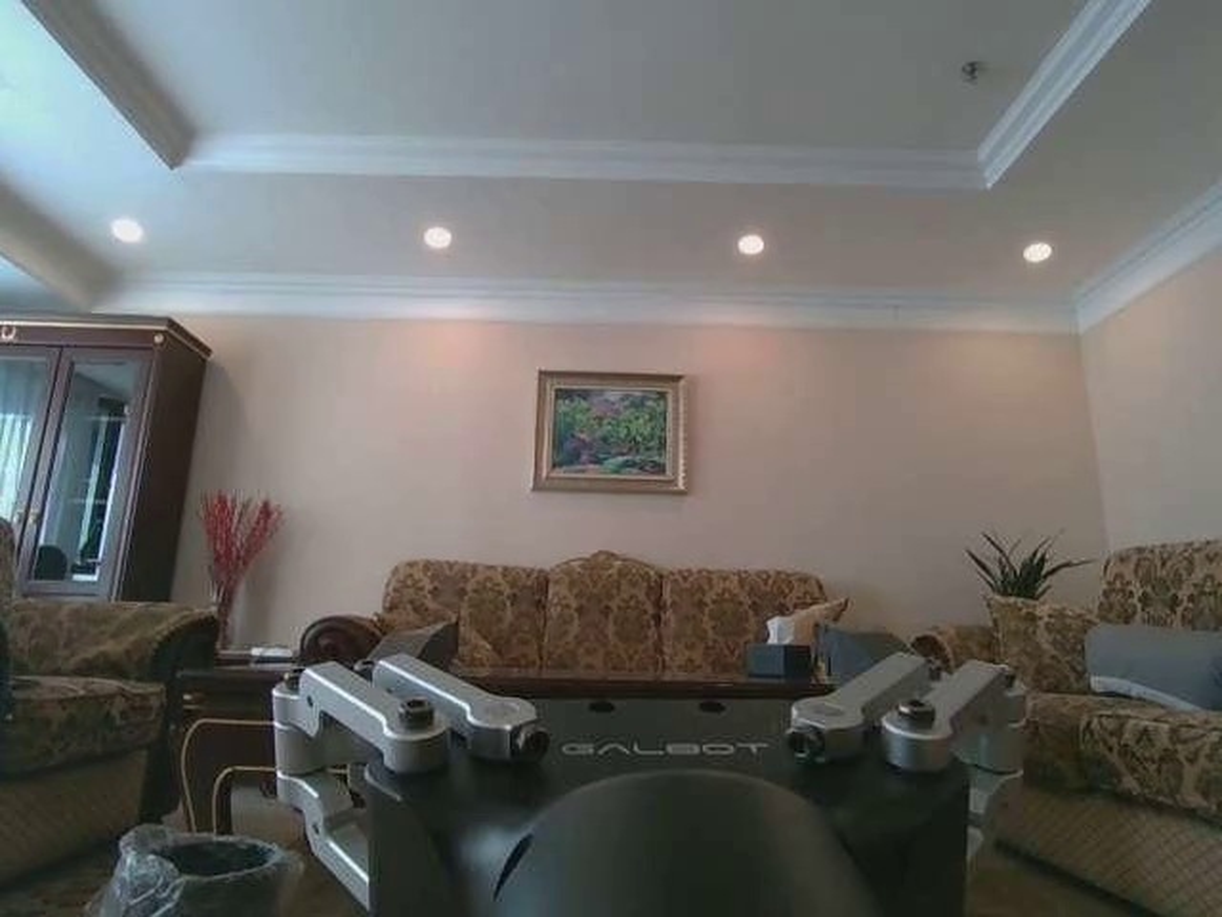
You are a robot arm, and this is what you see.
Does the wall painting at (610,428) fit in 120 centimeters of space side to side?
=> yes
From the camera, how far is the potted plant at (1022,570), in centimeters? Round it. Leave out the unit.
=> 340
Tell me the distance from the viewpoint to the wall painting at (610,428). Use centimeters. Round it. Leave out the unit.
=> 386
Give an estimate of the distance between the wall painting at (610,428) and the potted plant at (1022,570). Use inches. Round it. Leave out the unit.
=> 81
